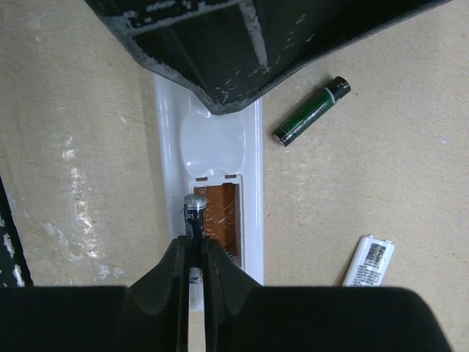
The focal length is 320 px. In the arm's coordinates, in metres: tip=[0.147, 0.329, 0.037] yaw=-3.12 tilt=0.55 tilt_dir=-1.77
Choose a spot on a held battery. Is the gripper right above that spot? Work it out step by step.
Held battery: at (194, 212)
Going straight down, the gripper lands at: (191, 215)
Offset right in the image ≈ -0.002 m
Offset up in the image ≈ 0.015 m
Image right, in the arm's axes = (cos(yaw), sin(yaw)) = (cos(-3.12), sin(-3.12)) = (-1.000, -0.022)
Image up, in the arm's axes = (-sin(yaw), cos(yaw)) = (0.022, -1.000)
Move = offset right × image right + offset up × image up = -0.002 × (-1.000, -0.022) + 0.015 × (0.022, -1.000) = (0.002, -0.015) m
Target = tip + move = (0.147, 0.329) + (0.002, -0.015) = (0.149, 0.314) m
Distance to move = √(0.002² + (-0.015)²) = 0.015 m
Lined up (within 0.02 m)? 0.015 < 0.02, so yes
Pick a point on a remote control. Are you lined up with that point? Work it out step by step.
Remote control: at (212, 143)
Going straight down, the gripper lands at: (191, 215)
Offset right in the image ≈ 0.007 m
Offset up in the image ≈ 0.043 m
Image right, in the arm's axes = (cos(yaw), sin(yaw)) = (cos(-3.12), sin(-3.12)) = (-1.000, -0.022)
Image up, in the arm's axes = (-sin(yaw), cos(yaw)) = (0.022, -1.000)
Move = offset right × image right + offset up × image up = 0.007 × (-1.000, -0.022) + 0.043 × (0.022, -1.000) = (-0.006, -0.043) m
Target = tip + move = (0.147, 0.329) + (-0.006, -0.043) = (0.141, 0.286) m
Distance to move = √((-0.006)² + (-0.043)²) = 0.043 m
Lined up (within 0.02 m)? 0.043 ≥ 0.02, so no
